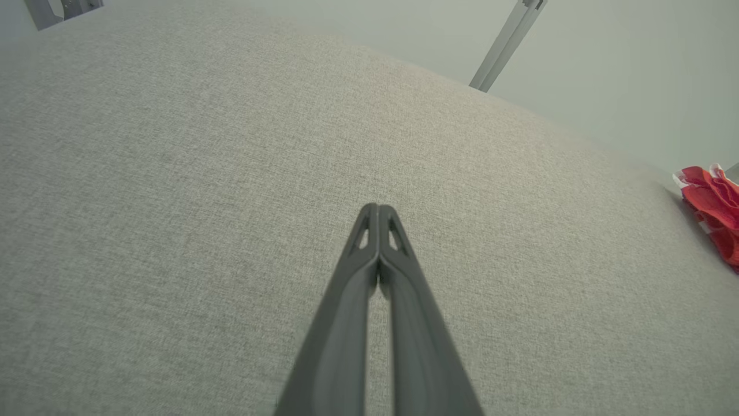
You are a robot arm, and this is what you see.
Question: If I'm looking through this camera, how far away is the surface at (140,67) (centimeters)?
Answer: around 22.1cm

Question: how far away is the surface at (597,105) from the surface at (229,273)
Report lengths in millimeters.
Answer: around 964mm

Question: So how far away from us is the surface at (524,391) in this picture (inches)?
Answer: around 6.4in

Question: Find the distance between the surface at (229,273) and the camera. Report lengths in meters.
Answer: around 0.149m

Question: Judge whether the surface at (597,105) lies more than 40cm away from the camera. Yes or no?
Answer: yes

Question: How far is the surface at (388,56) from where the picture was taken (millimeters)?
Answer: around 393mm

